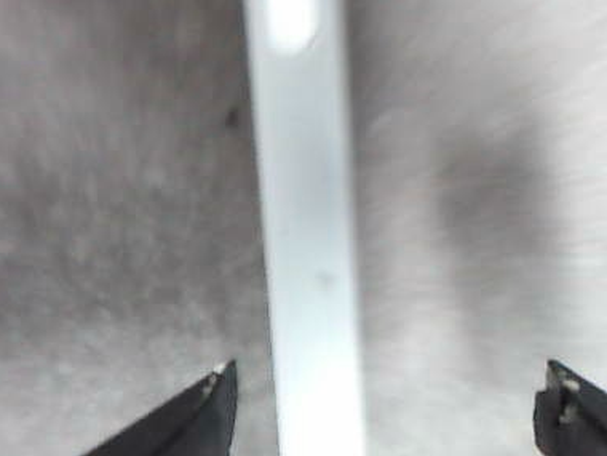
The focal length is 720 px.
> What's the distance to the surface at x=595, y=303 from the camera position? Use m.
That's 0.179 m.
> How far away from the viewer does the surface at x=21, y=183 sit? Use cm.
The depth is 16.5 cm.
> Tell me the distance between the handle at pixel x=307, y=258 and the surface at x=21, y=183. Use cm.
Looks like 6.4 cm.
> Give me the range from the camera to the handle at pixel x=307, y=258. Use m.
Roughly 0.154 m from the viewpoint.
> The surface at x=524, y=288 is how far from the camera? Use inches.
7.0 in, roughly.
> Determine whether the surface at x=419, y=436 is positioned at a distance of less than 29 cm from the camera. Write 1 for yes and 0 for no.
1
